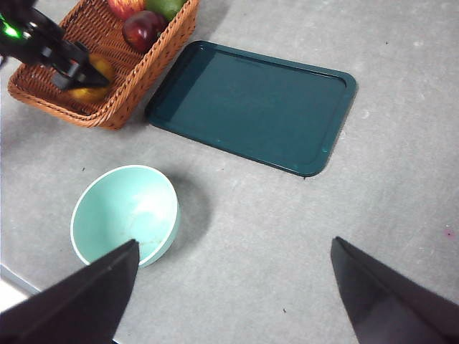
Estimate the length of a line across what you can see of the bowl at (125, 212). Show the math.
True span ≈ 12.0 cm
Opposite edges: (73, 212), (179, 218)
Span in the image = √((179 − 73)² + (218 − 212)²) = 106 px
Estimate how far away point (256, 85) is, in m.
0.46
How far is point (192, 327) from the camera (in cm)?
33.8
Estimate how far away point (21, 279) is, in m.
0.40
